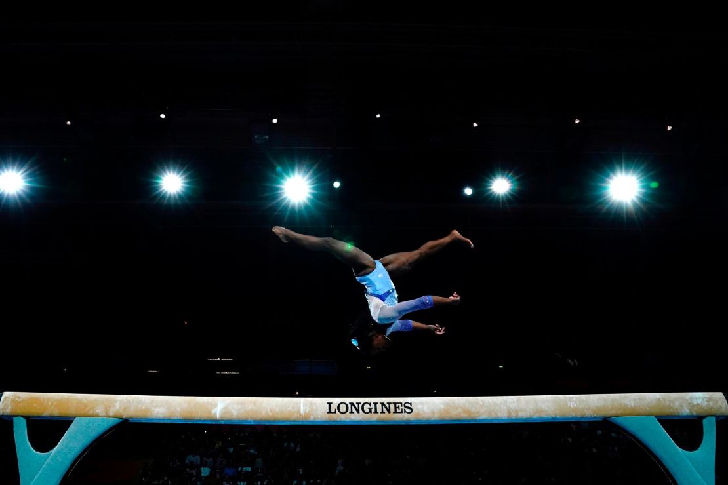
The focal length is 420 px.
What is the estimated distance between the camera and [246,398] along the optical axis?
10.5 feet

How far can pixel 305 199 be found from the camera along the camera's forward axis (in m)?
8.20

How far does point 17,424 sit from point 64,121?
19.5ft

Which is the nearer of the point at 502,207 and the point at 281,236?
the point at 281,236

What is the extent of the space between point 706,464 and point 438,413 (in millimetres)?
2093

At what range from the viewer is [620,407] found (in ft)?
11.1

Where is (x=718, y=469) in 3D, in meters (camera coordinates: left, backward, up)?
(-7.26, -8.66, -4.66)

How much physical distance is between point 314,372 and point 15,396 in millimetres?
9251

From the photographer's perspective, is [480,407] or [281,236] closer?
[480,407]

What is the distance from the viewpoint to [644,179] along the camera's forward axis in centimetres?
788

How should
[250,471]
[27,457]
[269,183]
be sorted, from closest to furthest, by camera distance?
[27,457] < [269,183] < [250,471]

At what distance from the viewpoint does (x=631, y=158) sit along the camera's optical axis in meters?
8.02

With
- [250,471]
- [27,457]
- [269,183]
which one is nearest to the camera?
[27,457]

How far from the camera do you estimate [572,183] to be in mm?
8008

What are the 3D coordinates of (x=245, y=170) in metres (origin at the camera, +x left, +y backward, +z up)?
(2.15, -7.68, 1.30)

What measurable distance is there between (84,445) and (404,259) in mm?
3406

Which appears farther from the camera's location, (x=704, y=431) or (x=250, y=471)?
(x=250, y=471)

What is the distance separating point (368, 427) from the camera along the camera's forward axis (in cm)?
1068

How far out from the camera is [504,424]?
10.8m

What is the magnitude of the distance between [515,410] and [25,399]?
3831 mm

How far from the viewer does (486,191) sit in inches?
323

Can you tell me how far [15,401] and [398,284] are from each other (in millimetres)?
7195

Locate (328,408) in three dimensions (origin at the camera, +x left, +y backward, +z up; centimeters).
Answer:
(28, -334, -131)
